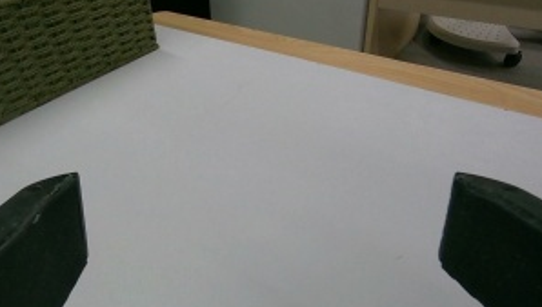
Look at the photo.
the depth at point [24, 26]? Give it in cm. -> The camera sees point [24, 26] at a depth of 39.4 centimeters.
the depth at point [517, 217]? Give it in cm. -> The camera sees point [517, 217] at a depth of 7.7 centimeters.
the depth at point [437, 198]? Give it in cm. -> The camera sees point [437, 198] at a depth of 30.6 centimeters.
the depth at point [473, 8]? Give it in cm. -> The camera sees point [473, 8] at a depth of 132.4 centimeters.
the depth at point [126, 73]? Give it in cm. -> The camera sees point [126, 73] at a depth of 49.3 centimeters.
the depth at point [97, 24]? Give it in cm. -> The camera sees point [97, 24] at a depth of 46.2 centimeters.
